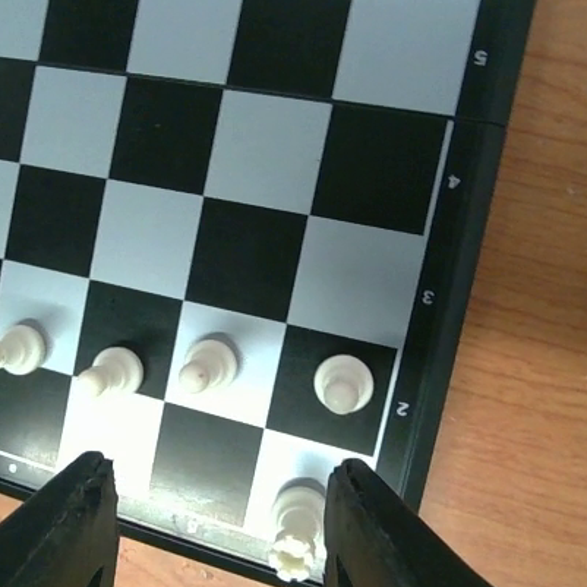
Determine how far the end effector tips are from the white pawn at (x=19, y=352). Answer: ~10.4 centimetres
Does the ray from the fingers go within 2 centimetres of the cream-white pawn at (x=117, y=374)? (yes/no) Answer: no
wrist cam: the board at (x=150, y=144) above or below the jaws' center line, how far Answer: up 3.0 centimetres
Teleop check — nudging the hand 2.8 centimetres forward, would it still be short of the cream-white pawn at (x=117, y=374)? (yes/no) Answer: yes
